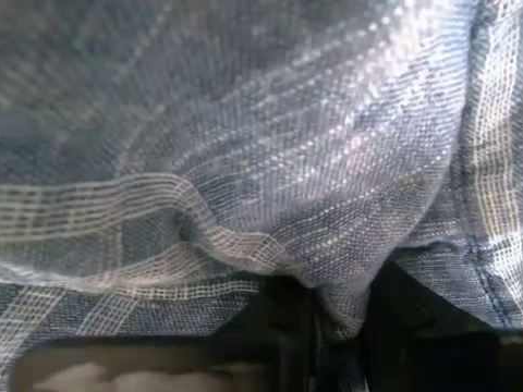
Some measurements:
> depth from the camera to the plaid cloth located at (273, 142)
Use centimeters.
7.7 cm.
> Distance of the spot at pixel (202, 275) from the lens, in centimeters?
9.5 cm.
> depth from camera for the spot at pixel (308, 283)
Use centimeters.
7.4 cm.
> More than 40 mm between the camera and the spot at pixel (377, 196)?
Yes.
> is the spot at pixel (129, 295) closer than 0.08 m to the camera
No.
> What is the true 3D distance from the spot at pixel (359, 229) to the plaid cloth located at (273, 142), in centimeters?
2.8 cm.
